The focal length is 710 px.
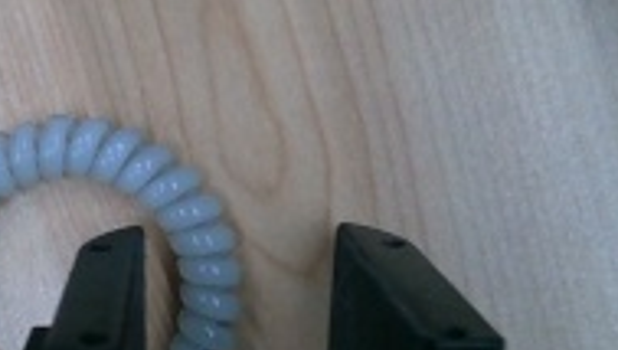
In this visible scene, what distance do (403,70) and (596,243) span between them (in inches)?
1.56

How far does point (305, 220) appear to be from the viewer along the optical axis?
0.365ft

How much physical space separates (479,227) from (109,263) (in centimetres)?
5.9

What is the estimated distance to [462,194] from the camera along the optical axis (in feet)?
0.376

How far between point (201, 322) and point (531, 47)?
0.211ft

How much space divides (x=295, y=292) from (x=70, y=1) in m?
0.057

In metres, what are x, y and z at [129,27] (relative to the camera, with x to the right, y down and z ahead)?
(-0.027, -0.022, 0.107)

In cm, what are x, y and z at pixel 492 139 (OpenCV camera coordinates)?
(2.7, -0.5, 11.5)

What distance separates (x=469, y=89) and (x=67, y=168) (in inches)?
2.42

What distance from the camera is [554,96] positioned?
4.57 inches

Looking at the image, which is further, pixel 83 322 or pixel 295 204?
pixel 295 204

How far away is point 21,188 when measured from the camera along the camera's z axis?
10.4 cm

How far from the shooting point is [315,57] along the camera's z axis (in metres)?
0.111

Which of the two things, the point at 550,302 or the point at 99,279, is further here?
the point at 550,302

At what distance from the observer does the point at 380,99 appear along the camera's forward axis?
0.113 metres

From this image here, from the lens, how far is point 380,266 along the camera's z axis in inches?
3.28

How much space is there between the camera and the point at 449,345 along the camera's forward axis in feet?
0.227

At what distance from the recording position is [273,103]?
11.0cm

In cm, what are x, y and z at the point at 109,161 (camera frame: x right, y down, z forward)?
(-2.9, -0.2, 10.1)
